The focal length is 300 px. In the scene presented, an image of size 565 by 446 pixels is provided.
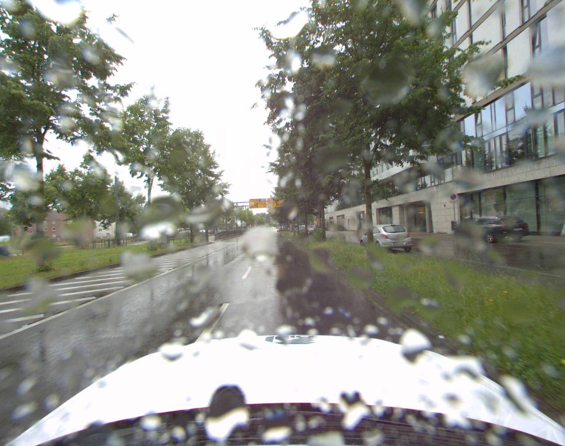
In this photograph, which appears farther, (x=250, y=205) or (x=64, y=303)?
(x=250, y=205)

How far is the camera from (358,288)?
711 cm

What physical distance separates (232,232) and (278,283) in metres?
13.3

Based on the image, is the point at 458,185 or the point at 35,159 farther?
the point at 458,185

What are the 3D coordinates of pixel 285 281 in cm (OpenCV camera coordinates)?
(51, 1074, 5508)

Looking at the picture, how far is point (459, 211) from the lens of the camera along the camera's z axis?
85.7 feet

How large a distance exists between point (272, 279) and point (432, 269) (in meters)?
49.5

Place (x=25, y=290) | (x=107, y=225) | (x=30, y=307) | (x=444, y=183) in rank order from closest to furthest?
(x=30, y=307)
(x=25, y=290)
(x=444, y=183)
(x=107, y=225)

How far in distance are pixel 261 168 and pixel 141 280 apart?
75.7 ft

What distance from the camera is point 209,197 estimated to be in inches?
1121

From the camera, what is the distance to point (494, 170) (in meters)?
22.1

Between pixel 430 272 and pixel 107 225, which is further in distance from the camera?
pixel 107 225

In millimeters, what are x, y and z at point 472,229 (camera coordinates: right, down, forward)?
(11729, 406, 18140)

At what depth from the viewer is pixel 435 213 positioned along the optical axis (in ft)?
97.8

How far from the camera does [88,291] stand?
7.66 metres

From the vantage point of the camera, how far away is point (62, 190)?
29.4m

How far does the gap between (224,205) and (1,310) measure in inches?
1796

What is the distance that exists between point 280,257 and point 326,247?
40.8 metres

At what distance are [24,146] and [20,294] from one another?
4.54m

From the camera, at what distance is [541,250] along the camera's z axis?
12050mm

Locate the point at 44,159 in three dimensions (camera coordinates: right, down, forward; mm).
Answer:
(-7538, -1990, 9460)

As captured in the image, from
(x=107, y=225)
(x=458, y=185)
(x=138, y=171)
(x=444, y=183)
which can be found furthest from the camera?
(x=107, y=225)

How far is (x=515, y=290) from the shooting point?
3.81 m
